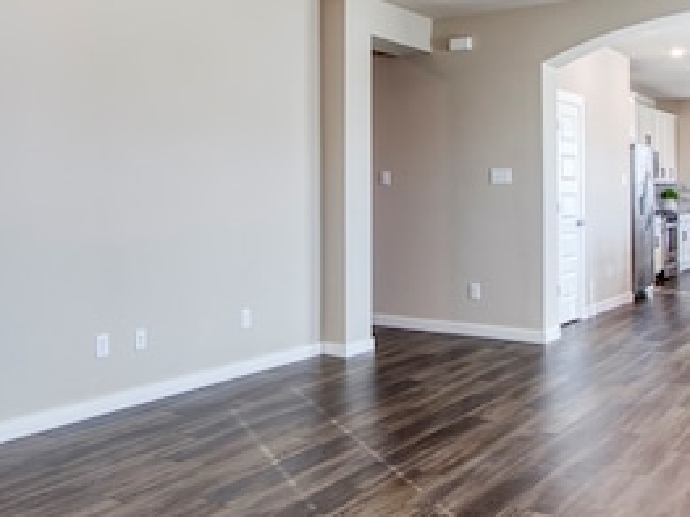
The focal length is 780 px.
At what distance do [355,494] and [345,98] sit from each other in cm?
325

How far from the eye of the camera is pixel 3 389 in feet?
13.0

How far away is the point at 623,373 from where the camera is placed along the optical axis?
5.21 m

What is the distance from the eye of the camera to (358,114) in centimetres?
583

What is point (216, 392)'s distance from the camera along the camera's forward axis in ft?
16.1

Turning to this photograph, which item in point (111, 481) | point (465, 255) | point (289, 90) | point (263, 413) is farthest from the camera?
point (465, 255)

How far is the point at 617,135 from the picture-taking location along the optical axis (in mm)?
8358

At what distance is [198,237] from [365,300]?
63.3 inches

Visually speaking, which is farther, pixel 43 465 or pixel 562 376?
pixel 562 376

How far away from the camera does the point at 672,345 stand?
6.14 meters

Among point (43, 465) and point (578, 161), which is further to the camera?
point (578, 161)

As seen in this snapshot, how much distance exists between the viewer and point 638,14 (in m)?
5.55

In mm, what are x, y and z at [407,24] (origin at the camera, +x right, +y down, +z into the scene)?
(540, -1975, 6357)

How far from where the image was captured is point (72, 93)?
13.6 ft

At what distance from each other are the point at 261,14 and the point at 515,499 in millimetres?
3634

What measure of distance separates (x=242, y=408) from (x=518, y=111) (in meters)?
3.37

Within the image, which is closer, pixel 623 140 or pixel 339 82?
pixel 339 82

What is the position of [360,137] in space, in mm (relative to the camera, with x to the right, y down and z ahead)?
(132, -933, 5857)

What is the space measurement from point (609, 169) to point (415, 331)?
9.75 feet

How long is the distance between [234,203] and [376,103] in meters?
2.40

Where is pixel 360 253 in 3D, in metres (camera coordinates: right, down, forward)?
(0.13, -0.06, 5.95)

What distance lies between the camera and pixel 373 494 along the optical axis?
3239 mm

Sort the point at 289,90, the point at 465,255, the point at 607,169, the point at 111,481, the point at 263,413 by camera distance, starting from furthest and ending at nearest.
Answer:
the point at 607,169
the point at 465,255
the point at 289,90
the point at 263,413
the point at 111,481
